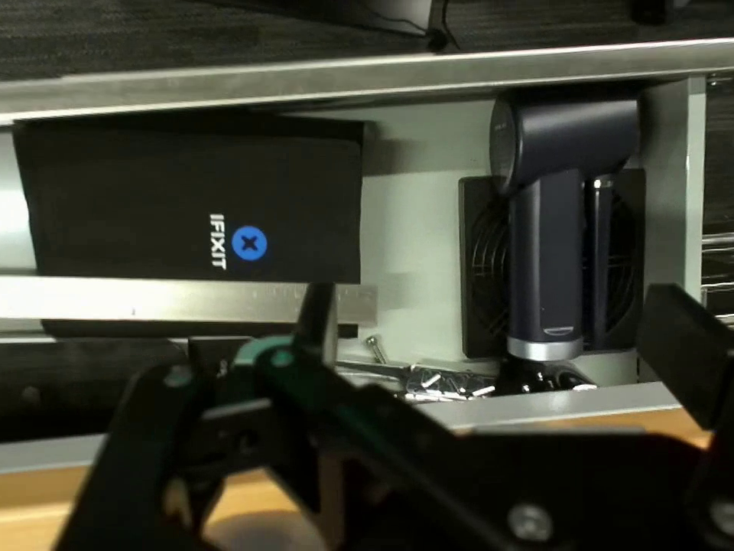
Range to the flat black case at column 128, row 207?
33.6 cm.

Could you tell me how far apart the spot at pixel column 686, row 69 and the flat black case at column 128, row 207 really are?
33.3 cm.

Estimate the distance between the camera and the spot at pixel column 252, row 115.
33.3 cm.

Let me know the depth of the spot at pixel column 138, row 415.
9.8 cm.

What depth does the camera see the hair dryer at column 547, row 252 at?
33.7 cm.

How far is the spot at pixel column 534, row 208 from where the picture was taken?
33.6 cm.

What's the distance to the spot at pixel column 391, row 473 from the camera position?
8.0 cm.

